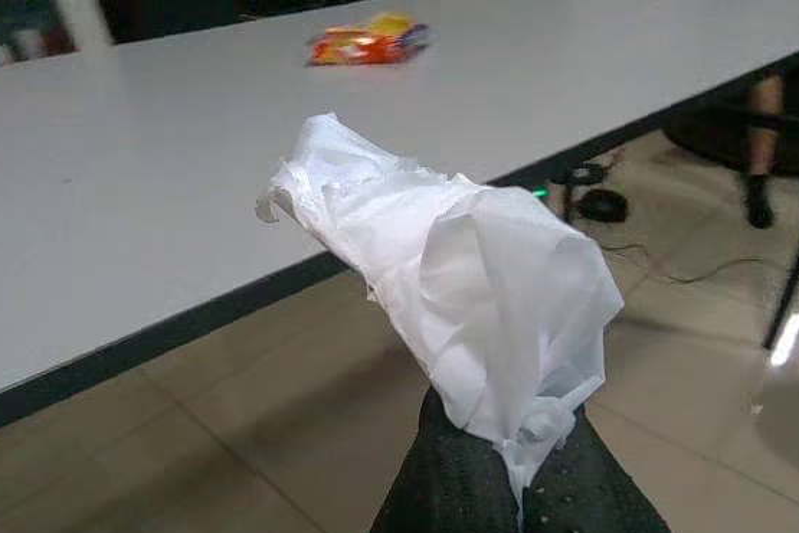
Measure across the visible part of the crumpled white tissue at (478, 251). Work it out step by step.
True span ≈ 2.7 cm
Edges: (393, 325), (538, 200)
Span in the image = √((538 − 393)² + (325 − 200)²) = 191 px
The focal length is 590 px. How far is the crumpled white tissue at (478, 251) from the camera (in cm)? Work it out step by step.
Distance = focal length × true span / span in the image = 590 × 2.7 / 191 = 8.3 cm
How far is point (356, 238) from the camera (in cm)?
9.1
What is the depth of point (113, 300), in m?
0.299
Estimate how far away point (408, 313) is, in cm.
7.9
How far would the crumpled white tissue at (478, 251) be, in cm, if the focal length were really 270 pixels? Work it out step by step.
Distance = focal length × true span / span in the image = 270 × 2.7 / 191 = 3.8 cm
